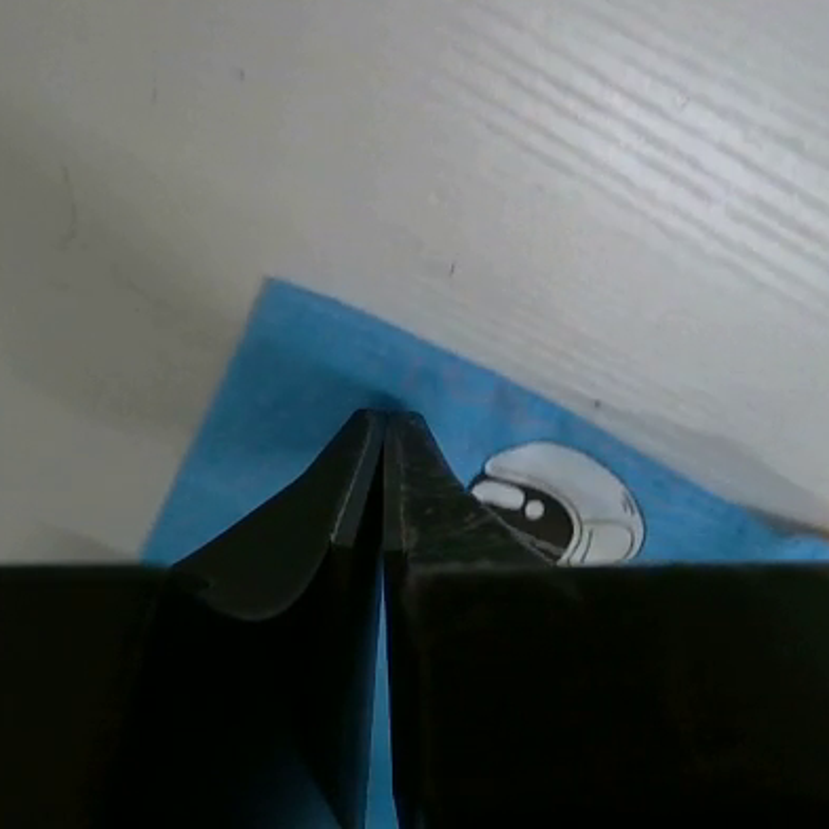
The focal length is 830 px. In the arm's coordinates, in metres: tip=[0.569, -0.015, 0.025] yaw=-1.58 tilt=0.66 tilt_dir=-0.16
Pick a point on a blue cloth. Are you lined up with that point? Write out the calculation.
Blue cloth: at (313, 363)
Going straight down, the gripper lands at: (382, 424)
Offset right in the picture ≈ -0.012 m
Offset up in the picture ≈ 0.012 m
Picture right, in the arm's axes = (cos(yaw), sin(yaw)) = (cos(-1.58), sin(-1.58)) = (-0.009, -1.000)
Picture up, in the arm's axes = (-sin(yaw), cos(yaw)) = (1.000, -0.009)
Move = offset right · picture right + offset up · picture up = -0.012 · (-0.009, -1.000) + 0.012 · (1.000, -0.009) = (0.012, 0.012) m
Goal = tip + move = (0.569, -0.015) + (0.012, 0.012) = (0.581, -0.003) m
Distance to move = √(0.012² + 0.012²) = 0.017 m
Lined up (within 0.02 m)? 0.017 < 0.02, so yes
